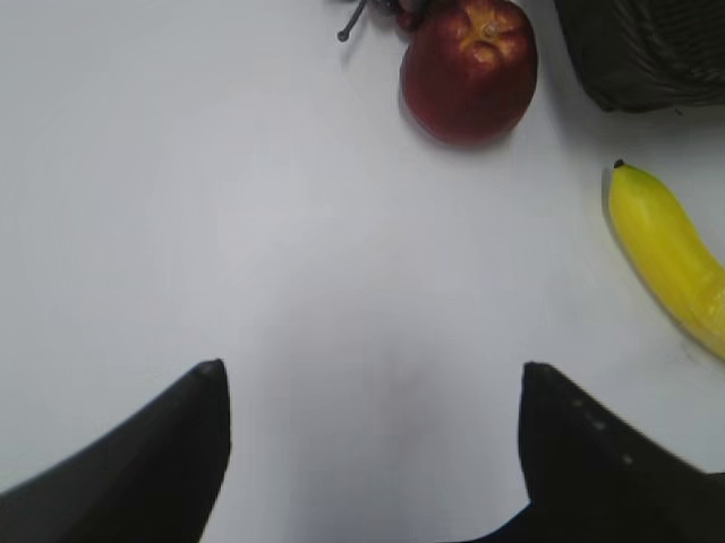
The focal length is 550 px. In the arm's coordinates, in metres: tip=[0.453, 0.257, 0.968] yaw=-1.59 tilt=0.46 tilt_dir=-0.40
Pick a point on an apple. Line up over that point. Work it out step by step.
Apple: at (471, 59)
Spot straight below the gripper: (307, 334)
Gap right in the picture ≈ 0.071 m
Gap up in the picture ≈ 0.136 m
Picture right, in the arm's axes = (cos(yaw), sin(yaw)) = (cos(-1.59), sin(-1.59)) = (-0.019, -1.000)
Picture up, in the arm's axes = (-sin(yaw), cos(yaw)) = (1.000, -0.019)
Move = gap right · picture right + gap up · picture up = 0.071 · (-0.019, -1.000) + 0.136 · (1.000, -0.019) = (0.135, -0.074) m
Goal = tip + move = (0.453, 0.257) + (0.135, -0.074) = (0.588, 0.183) m
Length of the move = √(0.135² + (-0.074)²) = 0.154 m
Lined up already (within 0.02 m)? 0.154 ≥ 0.02, so no
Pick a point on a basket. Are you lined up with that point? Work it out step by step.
Basket: at (646, 55)
Spot straight below the gripper: (307, 334)
Gap right in the picture ≈ 0.153 m
Gap up in the picture ≈ 0.139 m
Picture right, in the arm's axes = (cos(yaw), sin(yaw)) = (cos(-1.59), sin(-1.59)) = (-0.019, -1.000)
Picture up, in the arm's axes = (-sin(yaw), cos(yaw)) = (1.000, -0.019)
Move = gap right · picture right + gap up · picture up = 0.153 · (-0.019, -1.000) + 0.139 · (1.000, -0.019) = (0.136, -0.156) m
Goal = tip + move = (0.453, 0.257) + (0.136, -0.156) = (0.589, 0.101) m
Length of the move = √(0.136² + (-0.156)²) = 0.207 m
Lined up (within 0.02 m)? 0.207 ≥ 0.02, so no
